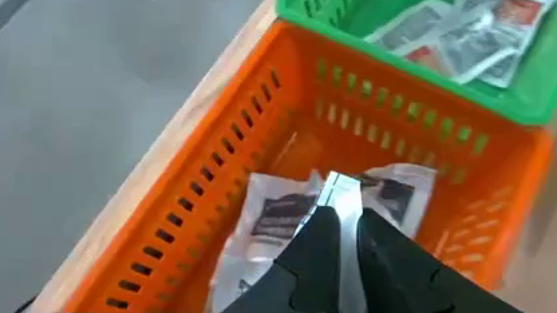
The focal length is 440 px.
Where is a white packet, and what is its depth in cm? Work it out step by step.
Location: (521, 10)
Endpoints: (494, 20), (530, 40)
Size in the image = sqrt((530 - 494)^2 + (40 - 20)^2) = 41 px
Actual size ≈ 2.0 cm
Distance from the camera = focal length * actual size / size in the image = 440 * 2.0 / 41 = 21.5 cm
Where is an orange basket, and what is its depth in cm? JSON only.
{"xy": [319, 110], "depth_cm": 20.5}
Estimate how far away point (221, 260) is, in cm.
17.6
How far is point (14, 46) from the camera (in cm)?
132.9
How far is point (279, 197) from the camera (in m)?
0.189
